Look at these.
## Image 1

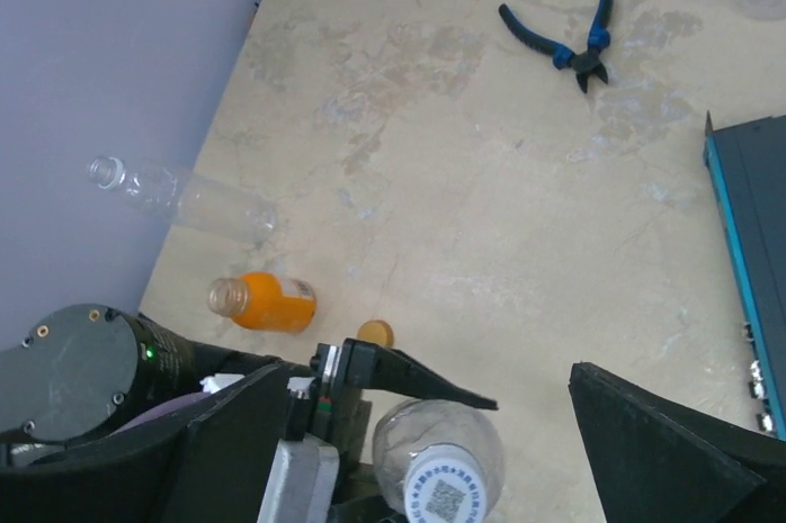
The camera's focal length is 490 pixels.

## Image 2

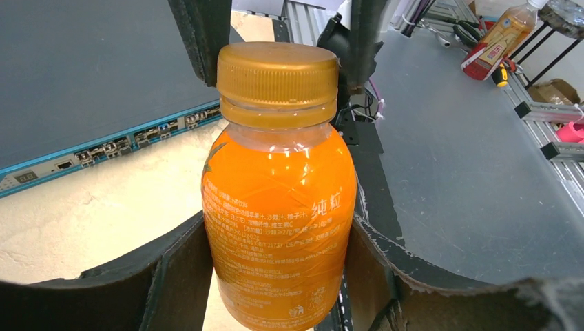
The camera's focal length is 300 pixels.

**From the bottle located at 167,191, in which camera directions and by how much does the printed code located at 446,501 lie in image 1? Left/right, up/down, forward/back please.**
right 27.8 cm / down 15.4 cm / back 32.5 cm

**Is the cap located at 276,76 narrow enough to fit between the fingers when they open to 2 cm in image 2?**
no

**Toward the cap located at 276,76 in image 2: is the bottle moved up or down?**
up

